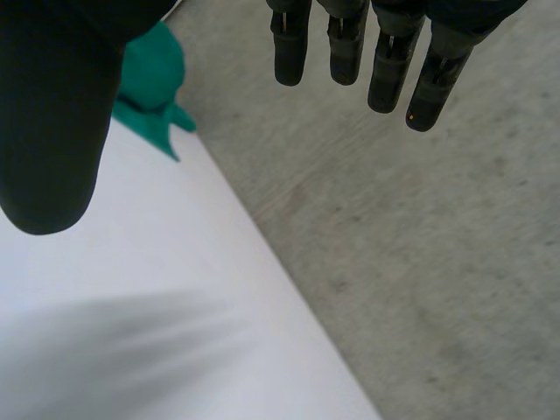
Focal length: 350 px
Operator: How far from the camera would you say point <535, 64> is?
Robot: Point <535, 64> sits about 54.3 centimetres away.
Operator: I'm wondering how far point <496, 232> is from point <451, 325>.
Robot: Just about 16.3 centimetres.
Operator: how far is it point <497, 297> to point <185, 17>
Robot: Around 90.8 centimetres.
Operator: At what distance from the camera does point <497, 297> appear?
Robot: 52.0 centimetres or so.
Operator: What's the distance from my viewpoint to point <496, 232>?
Robot: I'd say 53.3 centimetres.
Operator: What is the depth value of point <422, 249>?
Robot: Looks like 57.3 centimetres.
Operator: How far away from the viewer does point <185, 17> sit?
Robot: Point <185, 17> sits about 86.8 centimetres away.
Operator: How far away from the viewer does point <451, 325> sit?
Robot: It's 54.0 centimetres away.
